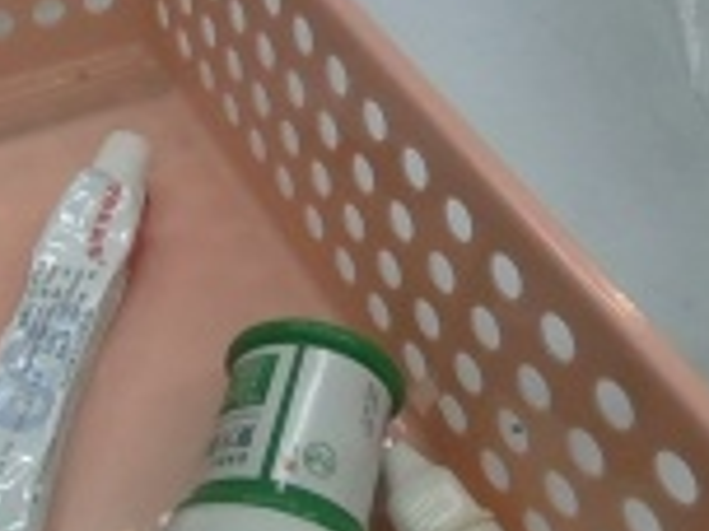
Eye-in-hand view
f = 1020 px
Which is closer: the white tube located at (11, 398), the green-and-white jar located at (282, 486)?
green-and-white jar
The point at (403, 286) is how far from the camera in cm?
21.9
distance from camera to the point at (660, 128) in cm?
30.9
